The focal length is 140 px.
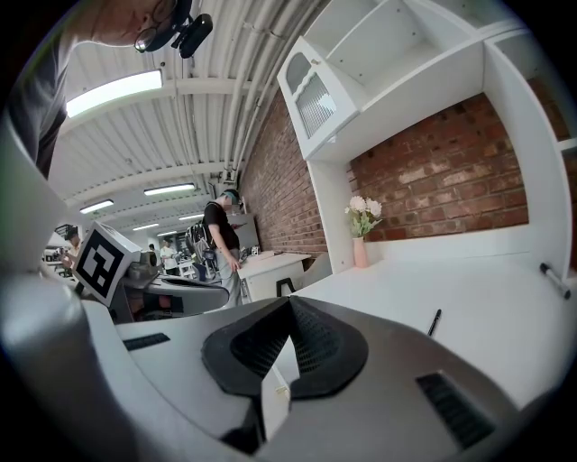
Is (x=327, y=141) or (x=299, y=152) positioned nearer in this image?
(x=327, y=141)

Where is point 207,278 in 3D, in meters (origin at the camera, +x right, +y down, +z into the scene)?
(-1.493, 0.887, 2.184)

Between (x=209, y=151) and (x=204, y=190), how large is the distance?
5.393ft

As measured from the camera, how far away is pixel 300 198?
1203mm

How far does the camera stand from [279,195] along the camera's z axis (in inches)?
60.85

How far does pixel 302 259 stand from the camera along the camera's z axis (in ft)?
3.694

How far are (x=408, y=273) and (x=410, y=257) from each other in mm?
142

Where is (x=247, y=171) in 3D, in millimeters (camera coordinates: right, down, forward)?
(-884, -1203, 2645)

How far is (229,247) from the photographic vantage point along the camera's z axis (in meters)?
1.371

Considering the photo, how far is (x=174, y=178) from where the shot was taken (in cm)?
277.8

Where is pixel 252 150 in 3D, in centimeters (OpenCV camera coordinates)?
(-64.6, -138.6, 214.0)

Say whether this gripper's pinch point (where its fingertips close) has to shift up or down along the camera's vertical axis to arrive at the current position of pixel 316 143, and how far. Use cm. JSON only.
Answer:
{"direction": "up", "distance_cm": 38.1}

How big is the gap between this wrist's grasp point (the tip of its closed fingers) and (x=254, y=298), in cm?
96.6

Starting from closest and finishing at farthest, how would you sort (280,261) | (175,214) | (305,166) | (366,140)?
(366,140) → (305,166) → (280,261) → (175,214)

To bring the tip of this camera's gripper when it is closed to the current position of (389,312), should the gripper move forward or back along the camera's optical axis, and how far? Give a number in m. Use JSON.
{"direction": "forward", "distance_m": 0.119}

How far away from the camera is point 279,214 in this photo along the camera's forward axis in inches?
64.68

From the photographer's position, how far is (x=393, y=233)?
0.563 metres

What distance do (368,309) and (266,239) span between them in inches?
83.69

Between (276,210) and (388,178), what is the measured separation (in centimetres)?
133.4

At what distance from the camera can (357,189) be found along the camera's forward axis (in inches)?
27.45

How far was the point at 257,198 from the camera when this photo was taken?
2.327 meters

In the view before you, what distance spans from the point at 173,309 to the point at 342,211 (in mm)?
632

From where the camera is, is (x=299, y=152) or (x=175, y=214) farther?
(x=175, y=214)

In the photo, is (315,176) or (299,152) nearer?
(315,176)

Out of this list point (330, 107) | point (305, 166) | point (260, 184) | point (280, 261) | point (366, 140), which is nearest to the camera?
point (330, 107)

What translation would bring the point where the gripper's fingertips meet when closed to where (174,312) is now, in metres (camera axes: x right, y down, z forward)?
(-0.124, 0.041, 0.006)

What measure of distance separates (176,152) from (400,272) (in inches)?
139.64
